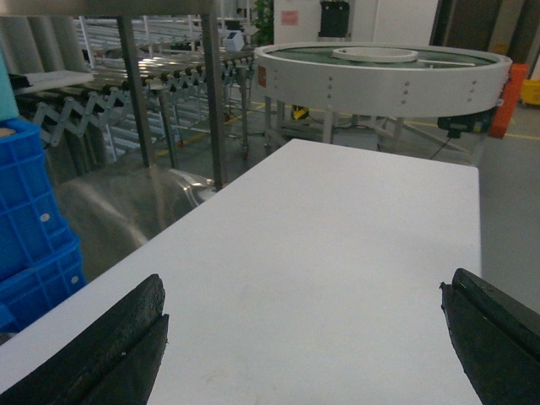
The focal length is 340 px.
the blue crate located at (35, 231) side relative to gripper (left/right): Left.
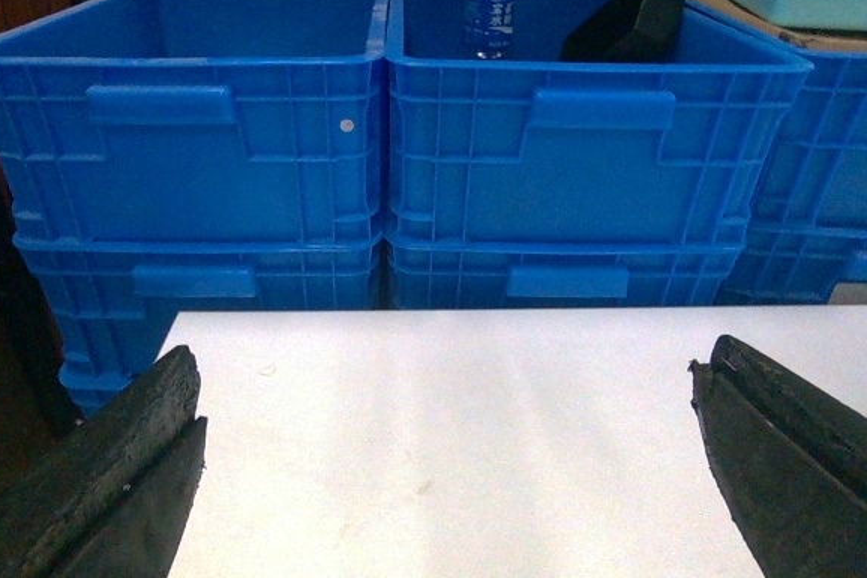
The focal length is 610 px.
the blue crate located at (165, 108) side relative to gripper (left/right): Left.
